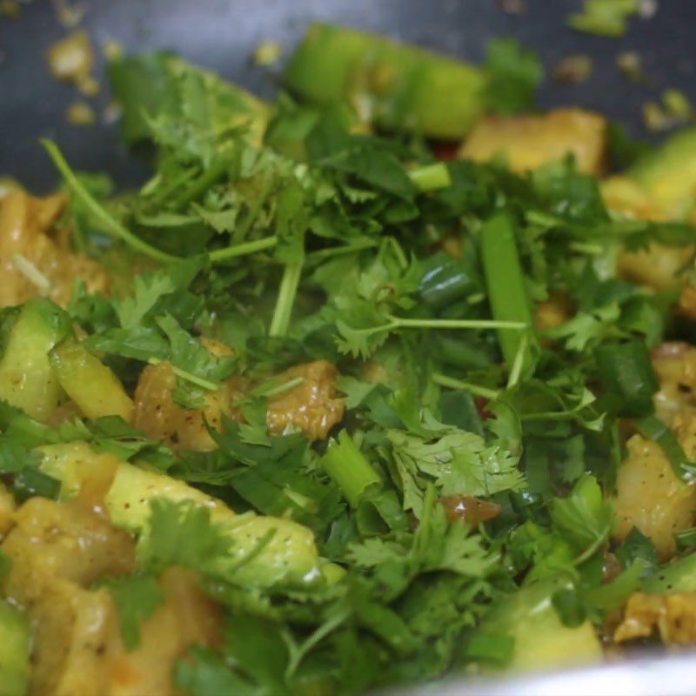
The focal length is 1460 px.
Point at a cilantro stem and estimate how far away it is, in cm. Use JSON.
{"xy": [101, 210], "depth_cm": 28.2}
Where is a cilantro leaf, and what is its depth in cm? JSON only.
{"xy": [181, 536], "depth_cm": 23.1}
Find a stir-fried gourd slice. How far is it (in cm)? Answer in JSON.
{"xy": [245, 534], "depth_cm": 23.8}
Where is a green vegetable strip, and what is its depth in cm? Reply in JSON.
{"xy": [387, 82], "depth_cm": 34.6}
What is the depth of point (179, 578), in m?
0.230
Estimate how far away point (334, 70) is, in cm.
34.8
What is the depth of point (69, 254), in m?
0.293
